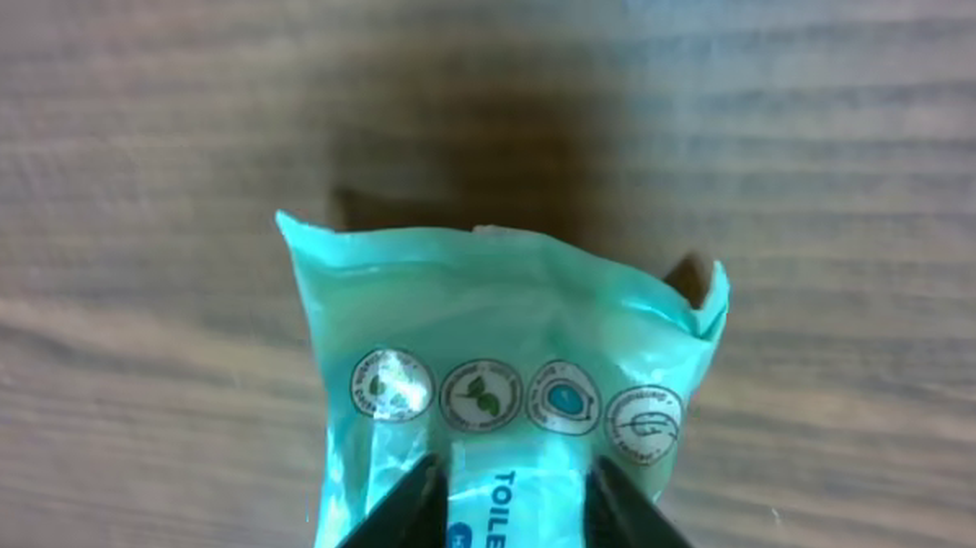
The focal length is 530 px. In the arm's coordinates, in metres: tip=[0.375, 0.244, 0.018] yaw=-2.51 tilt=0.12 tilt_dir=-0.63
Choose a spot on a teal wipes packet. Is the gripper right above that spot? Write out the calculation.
Teal wipes packet: pixel (503, 341)
Where the gripper would land: (511, 485)
Gap right in the image ≈ -0.001 m
Gap up in the image ≈ 0.027 m
Image right, in the arm's axes = (cos(yaw), sin(yaw)) = (cos(-2.51), sin(-2.51)) = (-0.807, -0.590)
Image up, in the arm's axes = (-sin(yaw), cos(yaw)) = (0.590, -0.807)
Move = gap right * image right + gap up * image up = -0.001 * (-0.807, -0.590) + 0.027 * (0.590, -0.807) = (0.017, -0.021) m
Target = tip + move = (0.375, 0.244) + (0.017, -0.021) = (0.392, 0.223) m
Distance to move = sqrt(0.017^2 + (-0.021)^2) = 0.027 m
Lined up (within 0.02 m)? 0.027 >= 0.02, so no
